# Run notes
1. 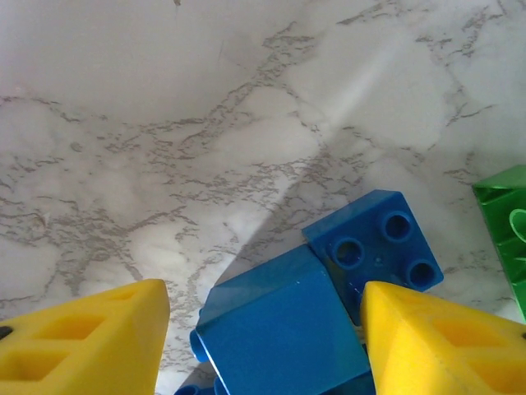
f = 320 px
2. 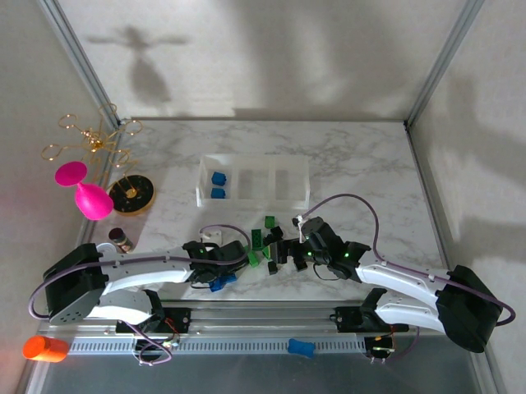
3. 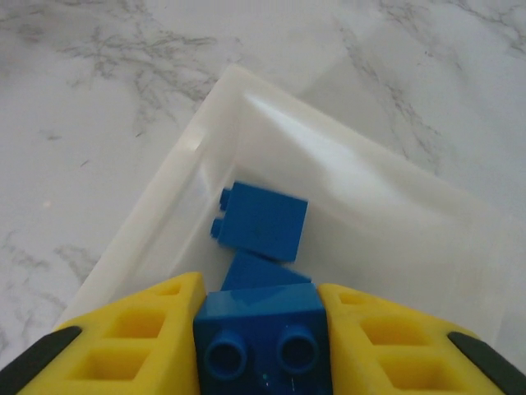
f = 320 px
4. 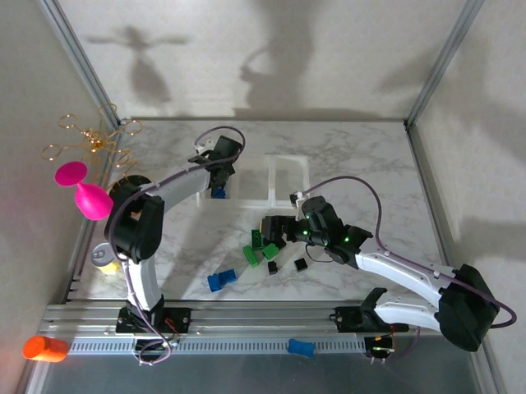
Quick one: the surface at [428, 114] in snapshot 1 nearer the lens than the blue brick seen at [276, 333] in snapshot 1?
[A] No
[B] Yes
A
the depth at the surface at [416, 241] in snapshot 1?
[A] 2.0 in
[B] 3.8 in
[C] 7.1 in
B
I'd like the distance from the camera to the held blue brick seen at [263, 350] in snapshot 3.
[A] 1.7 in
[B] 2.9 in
B
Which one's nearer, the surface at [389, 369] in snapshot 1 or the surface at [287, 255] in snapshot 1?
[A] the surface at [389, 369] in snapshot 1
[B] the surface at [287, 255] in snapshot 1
A
